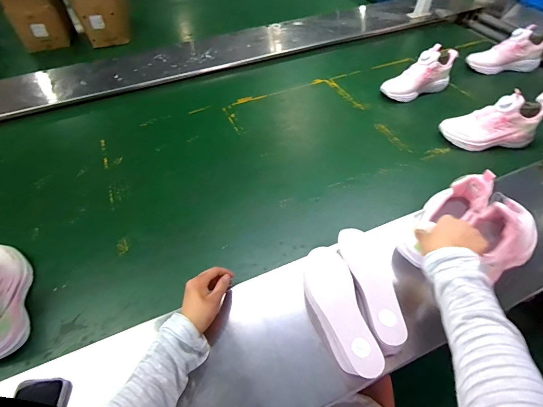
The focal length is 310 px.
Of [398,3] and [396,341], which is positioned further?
[398,3]

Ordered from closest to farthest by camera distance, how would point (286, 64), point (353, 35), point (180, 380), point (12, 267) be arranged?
point (180, 380)
point (12, 267)
point (286, 64)
point (353, 35)

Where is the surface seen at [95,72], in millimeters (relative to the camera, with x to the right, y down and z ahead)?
(-580, -431, 1006)

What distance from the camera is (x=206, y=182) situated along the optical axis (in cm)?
74.0

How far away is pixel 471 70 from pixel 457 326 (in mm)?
1061

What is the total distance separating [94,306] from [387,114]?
2.979 ft

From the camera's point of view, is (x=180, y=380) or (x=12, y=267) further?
(x=12, y=267)

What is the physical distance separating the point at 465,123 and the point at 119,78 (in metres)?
1.06

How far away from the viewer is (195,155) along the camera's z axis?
82.5 cm

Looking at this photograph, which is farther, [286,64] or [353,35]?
[353,35]

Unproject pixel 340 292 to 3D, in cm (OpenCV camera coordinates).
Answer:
(11.8, 15.2, 52.9)

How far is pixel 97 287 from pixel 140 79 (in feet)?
2.40

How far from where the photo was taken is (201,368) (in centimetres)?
48.9

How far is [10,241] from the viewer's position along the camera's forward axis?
0.65m

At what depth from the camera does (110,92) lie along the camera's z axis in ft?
3.25

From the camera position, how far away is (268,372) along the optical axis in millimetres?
484

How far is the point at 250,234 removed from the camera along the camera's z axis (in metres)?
0.67

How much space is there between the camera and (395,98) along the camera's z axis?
0.96 meters

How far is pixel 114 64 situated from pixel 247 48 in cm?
47.4

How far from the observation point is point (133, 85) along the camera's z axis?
101.1 centimetres

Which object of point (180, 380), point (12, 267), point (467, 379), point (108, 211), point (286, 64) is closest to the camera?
point (467, 379)

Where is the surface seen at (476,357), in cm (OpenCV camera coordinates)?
(22.0, 16.6, 33.6)

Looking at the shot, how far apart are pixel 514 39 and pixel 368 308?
107.1cm
